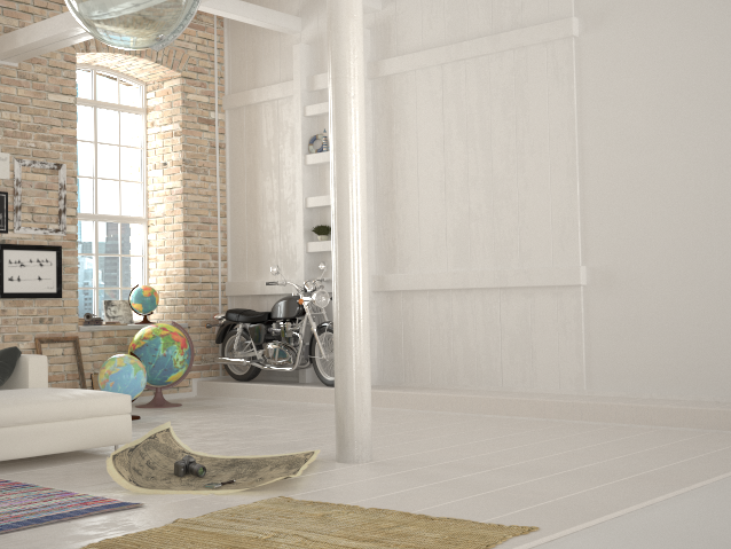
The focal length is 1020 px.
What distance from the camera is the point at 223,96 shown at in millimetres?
12159

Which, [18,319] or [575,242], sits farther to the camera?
[18,319]

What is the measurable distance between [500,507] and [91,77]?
8.23 meters

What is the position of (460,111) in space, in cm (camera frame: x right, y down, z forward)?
(92, -160, 1007)

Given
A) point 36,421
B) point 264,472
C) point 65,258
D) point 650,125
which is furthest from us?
point 65,258

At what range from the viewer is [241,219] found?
12.0 meters

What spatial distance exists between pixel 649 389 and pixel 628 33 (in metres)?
3.07

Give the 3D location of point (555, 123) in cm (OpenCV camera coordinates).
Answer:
(173, -138, 941)

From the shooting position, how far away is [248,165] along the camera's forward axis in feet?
39.3

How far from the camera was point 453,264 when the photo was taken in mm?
10111

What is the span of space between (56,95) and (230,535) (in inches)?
280

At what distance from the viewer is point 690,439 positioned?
7.50 metres

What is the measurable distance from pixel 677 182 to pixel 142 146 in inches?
248

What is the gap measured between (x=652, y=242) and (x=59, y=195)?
5.82 metres

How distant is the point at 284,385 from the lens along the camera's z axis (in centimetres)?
1079

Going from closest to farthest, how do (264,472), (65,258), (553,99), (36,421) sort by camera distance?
(264,472) < (36,421) < (553,99) < (65,258)

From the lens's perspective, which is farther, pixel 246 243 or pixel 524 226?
pixel 246 243

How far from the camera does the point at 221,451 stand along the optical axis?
719 centimetres

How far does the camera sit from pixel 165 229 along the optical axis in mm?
11837

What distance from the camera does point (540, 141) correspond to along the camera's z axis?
9506mm

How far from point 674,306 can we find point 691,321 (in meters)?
0.19

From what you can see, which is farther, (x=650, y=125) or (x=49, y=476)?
(x=650, y=125)

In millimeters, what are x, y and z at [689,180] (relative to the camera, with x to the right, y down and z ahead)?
(2685, -783, 8636)
